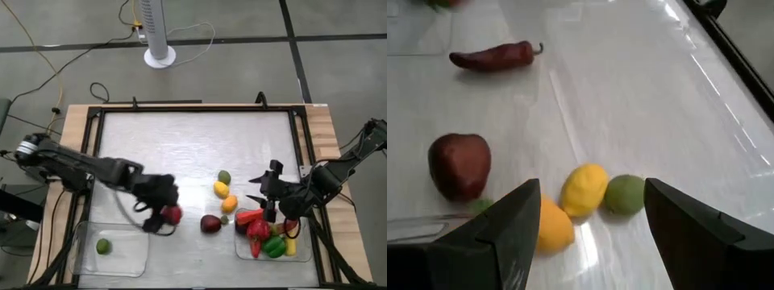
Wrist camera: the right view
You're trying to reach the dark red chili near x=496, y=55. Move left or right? I'd say left.
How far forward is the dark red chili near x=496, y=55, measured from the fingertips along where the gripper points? About 0.333 m.
